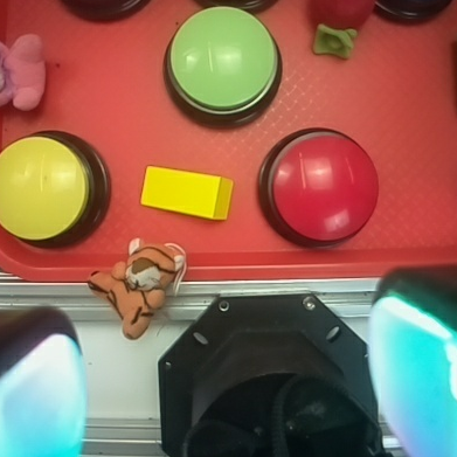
Cutting a strip off one side of this photo to lose the small yellow wedge block located at (186, 192) but keep the yellow button located at (41, 187), which side should I cut, left or right?
right
Numbering the items starting from the image's left edge, which gets number 1, the small yellow wedge block located at (186, 192) or the yellow button located at (41, 187)?
the yellow button
Cutting the print down the middle and keeping only the right piece, would you still have most of the red tray located at (402, 140)?
yes
In photo terms, if a rope tied to the red tray located at (402, 140) is pulled leftwards, does the red tray located at (402, 140) move toward the centre or away from the centre?
toward the centre
